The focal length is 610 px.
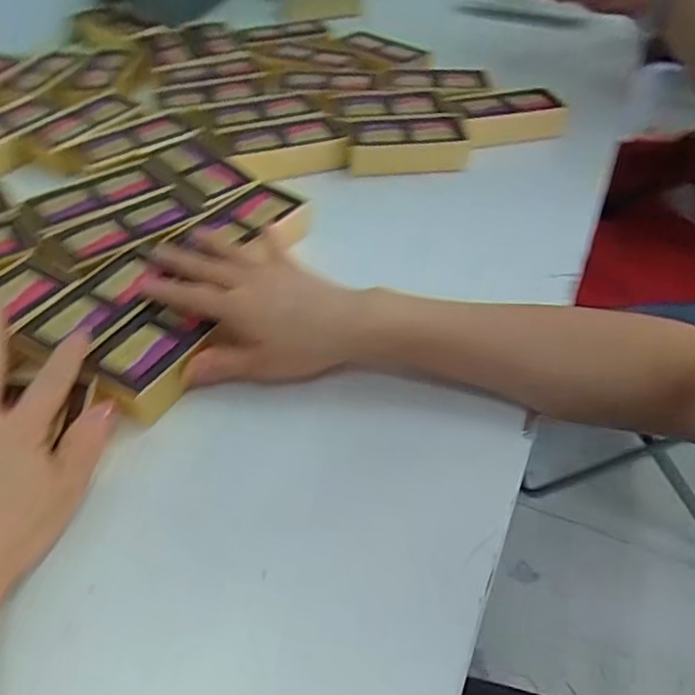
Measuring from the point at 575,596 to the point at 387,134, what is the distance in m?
0.858

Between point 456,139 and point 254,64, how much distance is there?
0.882 ft

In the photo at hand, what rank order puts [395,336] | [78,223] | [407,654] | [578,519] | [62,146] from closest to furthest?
[407,654], [395,336], [78,223], [62,146], [578,519]

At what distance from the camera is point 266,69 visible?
2.274ft

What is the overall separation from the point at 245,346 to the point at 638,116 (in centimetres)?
73.8

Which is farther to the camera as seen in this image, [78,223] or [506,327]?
[78,223]

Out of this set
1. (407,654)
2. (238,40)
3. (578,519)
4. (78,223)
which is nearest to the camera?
(407,654)

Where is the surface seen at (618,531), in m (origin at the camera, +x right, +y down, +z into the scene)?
(0.491, 0.333, 1.112)

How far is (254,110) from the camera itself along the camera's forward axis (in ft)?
2.050

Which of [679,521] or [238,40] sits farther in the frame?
[679,521]

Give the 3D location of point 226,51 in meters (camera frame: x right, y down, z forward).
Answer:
(-0.142, -0.346, 0.718)

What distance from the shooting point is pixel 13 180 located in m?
0.543

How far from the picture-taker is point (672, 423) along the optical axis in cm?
37.4

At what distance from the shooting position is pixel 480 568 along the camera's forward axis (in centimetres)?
32.6

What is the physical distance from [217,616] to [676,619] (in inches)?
39.82

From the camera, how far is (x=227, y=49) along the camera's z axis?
72.1 centimetres

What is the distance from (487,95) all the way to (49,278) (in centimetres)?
47.6

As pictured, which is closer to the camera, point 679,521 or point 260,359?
point 260,359

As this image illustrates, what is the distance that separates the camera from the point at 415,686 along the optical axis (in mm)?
286

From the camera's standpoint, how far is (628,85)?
76.3 cm

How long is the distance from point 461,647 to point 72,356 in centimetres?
28.0

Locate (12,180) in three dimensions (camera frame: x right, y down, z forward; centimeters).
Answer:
(-29.6, -14.7, 54.1)

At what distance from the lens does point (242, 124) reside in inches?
23.75
